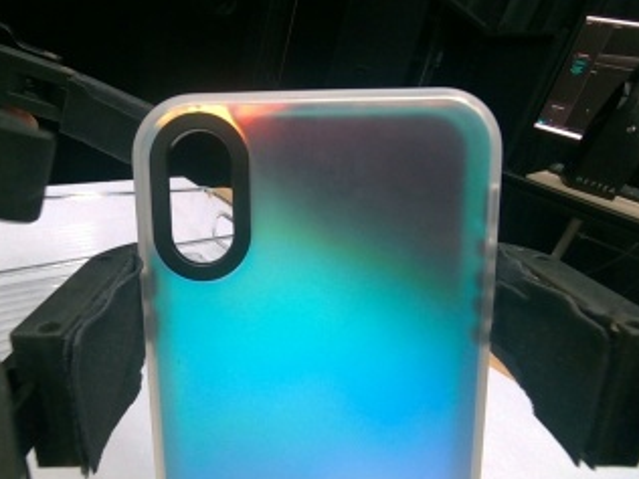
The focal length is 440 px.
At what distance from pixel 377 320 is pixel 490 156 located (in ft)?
0.115

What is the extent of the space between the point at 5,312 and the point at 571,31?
164.0 centimetres

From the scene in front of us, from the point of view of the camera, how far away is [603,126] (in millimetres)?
1107

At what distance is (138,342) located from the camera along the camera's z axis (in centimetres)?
7.7

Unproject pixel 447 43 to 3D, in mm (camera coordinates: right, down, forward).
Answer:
(501, -774, 1785)

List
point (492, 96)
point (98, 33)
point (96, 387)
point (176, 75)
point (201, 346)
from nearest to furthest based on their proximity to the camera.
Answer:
point (96, 387) < point (201, 346) < point (98, 33) < point (176, 75) < point (492, 96)

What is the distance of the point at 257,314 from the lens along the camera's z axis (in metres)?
0.080

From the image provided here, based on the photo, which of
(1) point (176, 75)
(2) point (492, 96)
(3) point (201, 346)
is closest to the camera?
(3) point (201, 346)

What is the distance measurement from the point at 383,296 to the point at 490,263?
0.020 meters

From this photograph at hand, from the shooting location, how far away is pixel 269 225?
0.078m

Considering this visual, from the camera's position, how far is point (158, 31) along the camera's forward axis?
3.564ft

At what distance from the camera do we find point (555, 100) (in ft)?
4.818

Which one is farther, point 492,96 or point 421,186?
point 492,96

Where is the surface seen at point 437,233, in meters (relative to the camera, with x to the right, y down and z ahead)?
(0.021, -0.001, 0.080)

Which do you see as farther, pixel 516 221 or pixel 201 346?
pixel 516 221

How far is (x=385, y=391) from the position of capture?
0.084 meters

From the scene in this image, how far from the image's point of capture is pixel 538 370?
76 mm

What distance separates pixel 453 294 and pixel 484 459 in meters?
0.286

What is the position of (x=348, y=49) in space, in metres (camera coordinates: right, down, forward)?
(0.091, -0.613, 1.431)

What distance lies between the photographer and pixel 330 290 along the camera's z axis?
8.1cm

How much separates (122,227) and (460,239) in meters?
0.436

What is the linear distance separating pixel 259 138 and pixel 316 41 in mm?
1479
